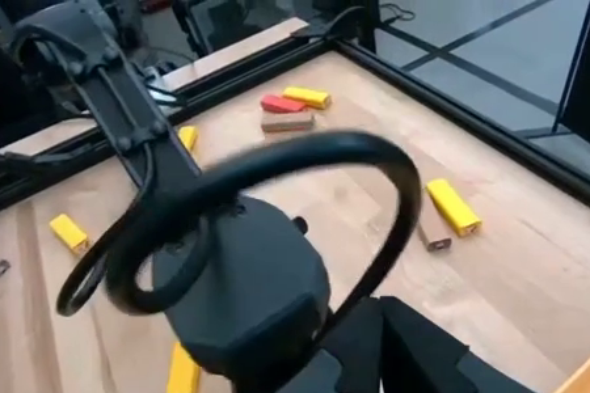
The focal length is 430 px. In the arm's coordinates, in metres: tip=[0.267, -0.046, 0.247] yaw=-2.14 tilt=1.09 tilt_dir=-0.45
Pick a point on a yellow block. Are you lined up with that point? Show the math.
Yellow block: pixel (450, 203)
Going straight down, the gripper lands: below the picture
Gap right in the picture ≈ 0.053 m
Gap up in the picture ≈ 0.263 m
Picture right, in the arm's axes = (cos(yaw), sin(yaw)) = (cos(-2.14), sin(-2.14)) = (-0.539, -0.842)
Picture up, in the arm's axes = (-sin(yaw), cos(yaw)) = (0.842, -0.539)
Move = gap right × picture right + gap up × picture up = 0.053 × (-0.539, -0.842) + 0.263 × (0.842, -0.539) = (0.193, -0.186) m
Goal = tip + move = (0.267, -0.046) + (0.193, -0.186) = (0.460, -0.232) m
Length of the move = √(0.193² + (-0.186)²) = 0.268 m
Lined up (within 0.02 m)? 0.268 ≥ 0.02, so no
